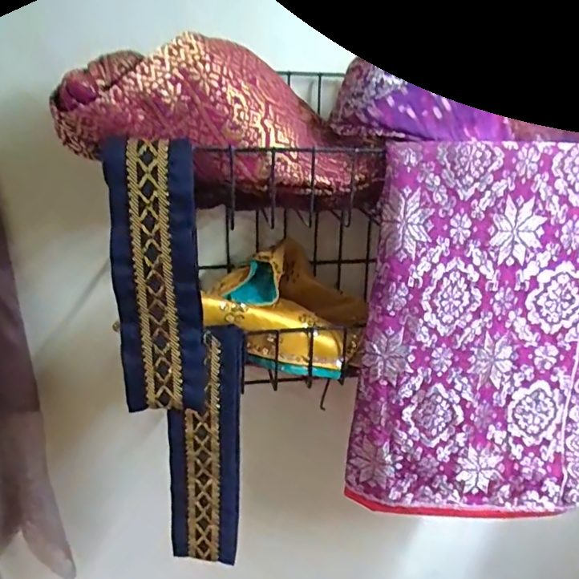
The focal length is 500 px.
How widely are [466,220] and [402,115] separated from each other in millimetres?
85

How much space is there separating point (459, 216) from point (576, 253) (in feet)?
0.325

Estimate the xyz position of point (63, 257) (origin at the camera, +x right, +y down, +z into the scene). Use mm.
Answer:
(-196, -28, 437)

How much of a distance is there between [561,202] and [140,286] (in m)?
0.296

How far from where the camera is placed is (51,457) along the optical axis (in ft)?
1.479

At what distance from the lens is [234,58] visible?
1.086 ft

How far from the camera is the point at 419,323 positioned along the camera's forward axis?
36.4 centimetres

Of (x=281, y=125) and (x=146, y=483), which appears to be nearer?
(x=281, y=125)

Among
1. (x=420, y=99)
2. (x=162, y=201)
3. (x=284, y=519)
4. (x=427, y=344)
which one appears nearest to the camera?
(x=162, y=201)

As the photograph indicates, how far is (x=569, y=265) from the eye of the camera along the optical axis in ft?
1.220

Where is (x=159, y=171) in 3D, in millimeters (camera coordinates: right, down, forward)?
(-76, -70, 295)

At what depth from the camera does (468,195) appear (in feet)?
1.130

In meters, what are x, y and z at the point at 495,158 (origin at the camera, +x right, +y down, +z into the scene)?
(0.140, -0.089, 0.341)

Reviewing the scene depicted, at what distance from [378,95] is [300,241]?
0.522 feet

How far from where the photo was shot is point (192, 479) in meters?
0.366

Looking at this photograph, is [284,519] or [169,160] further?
[284,519]

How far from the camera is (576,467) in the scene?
408mm

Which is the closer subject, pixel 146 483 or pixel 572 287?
pixel 572 287

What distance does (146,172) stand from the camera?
0.294 meters

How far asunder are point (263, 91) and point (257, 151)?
0.152 feet

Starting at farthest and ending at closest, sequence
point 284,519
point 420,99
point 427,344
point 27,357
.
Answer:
1. point 284,519
2. point 27,357
3. point 427,344
4. point 420,99

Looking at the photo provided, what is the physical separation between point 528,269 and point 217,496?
0.933ft

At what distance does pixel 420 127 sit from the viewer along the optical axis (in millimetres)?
339
